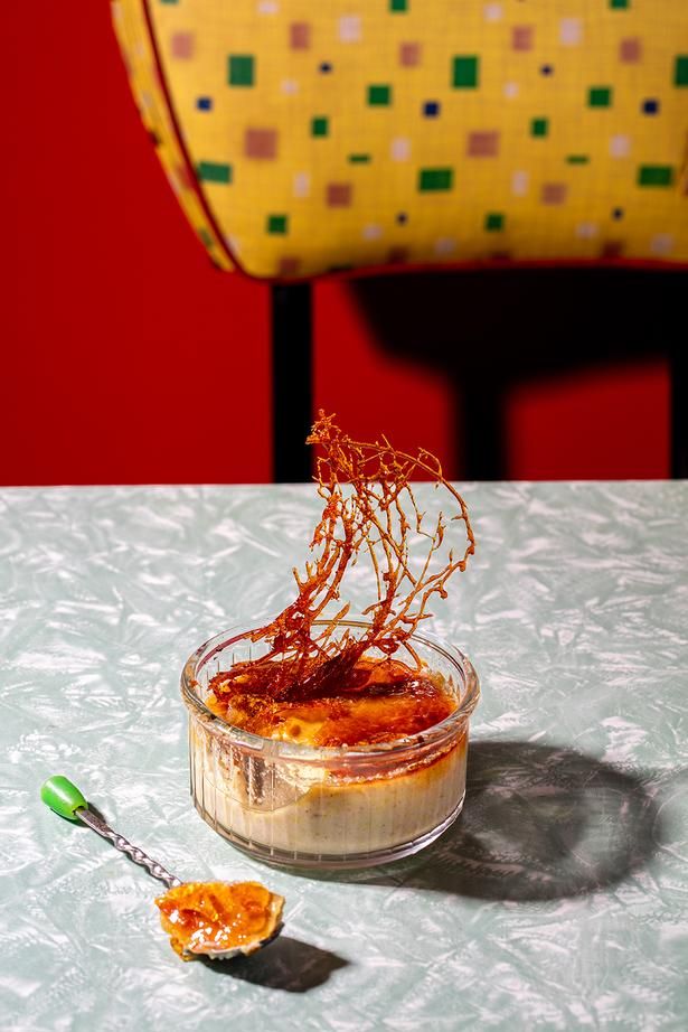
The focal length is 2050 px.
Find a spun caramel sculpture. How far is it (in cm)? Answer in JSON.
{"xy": [338, 547], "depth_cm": 70.1}
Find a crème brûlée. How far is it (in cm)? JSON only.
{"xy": [344, 767], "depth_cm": 63.2}
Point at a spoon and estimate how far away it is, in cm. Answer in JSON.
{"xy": [81, 810], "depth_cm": 66.8}
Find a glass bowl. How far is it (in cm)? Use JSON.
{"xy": [327, 779], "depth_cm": 63.3}
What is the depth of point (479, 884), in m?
0.633
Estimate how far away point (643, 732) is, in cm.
73.7
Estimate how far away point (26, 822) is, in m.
0.666
